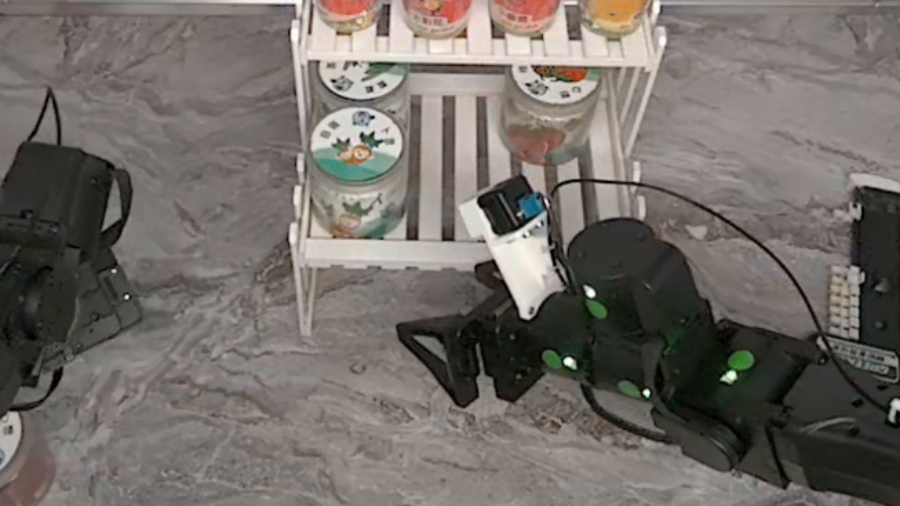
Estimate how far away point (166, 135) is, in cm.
112.7
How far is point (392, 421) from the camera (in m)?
0.917
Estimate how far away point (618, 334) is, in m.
0.634
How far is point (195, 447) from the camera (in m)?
0.901
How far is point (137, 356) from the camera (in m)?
0.954
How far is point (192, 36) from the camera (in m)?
1.214
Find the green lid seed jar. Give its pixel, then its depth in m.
(342, 83), 0.880 m
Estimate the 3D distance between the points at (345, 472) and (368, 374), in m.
0.094
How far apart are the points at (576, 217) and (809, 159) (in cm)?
35.9
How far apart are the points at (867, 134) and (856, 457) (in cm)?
67.0
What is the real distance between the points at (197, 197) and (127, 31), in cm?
26.3
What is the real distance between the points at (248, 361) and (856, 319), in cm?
57.0
